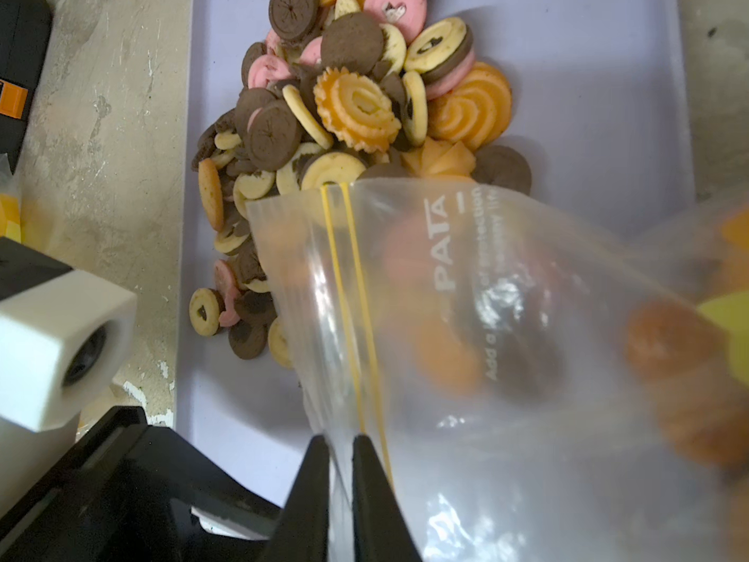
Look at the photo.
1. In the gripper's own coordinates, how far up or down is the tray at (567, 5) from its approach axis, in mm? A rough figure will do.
Up by 108 millimetres.
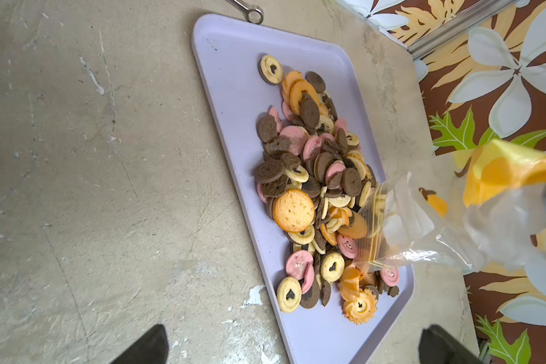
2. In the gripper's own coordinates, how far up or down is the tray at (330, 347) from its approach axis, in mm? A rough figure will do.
Down by 180 millimetres.
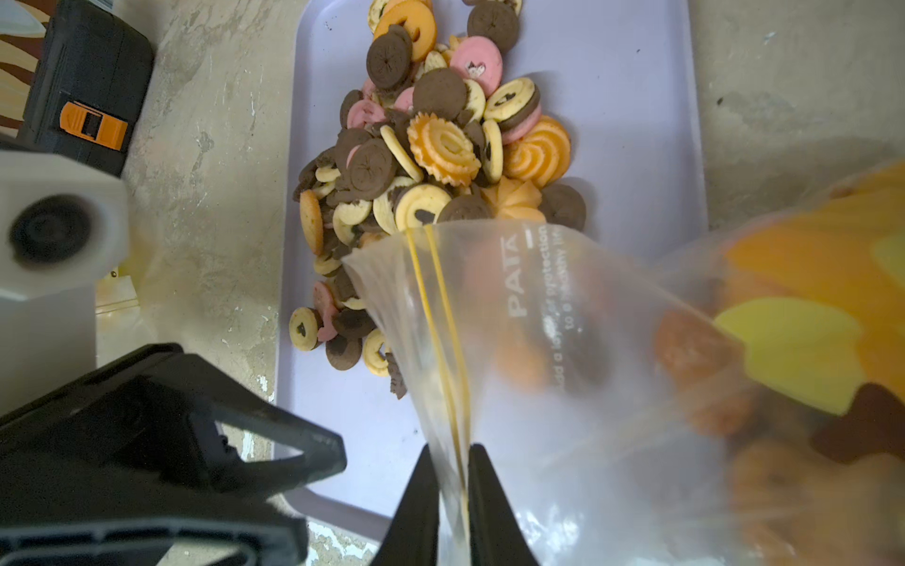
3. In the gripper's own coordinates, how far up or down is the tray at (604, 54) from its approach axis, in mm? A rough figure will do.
Up by 114 millimetres.
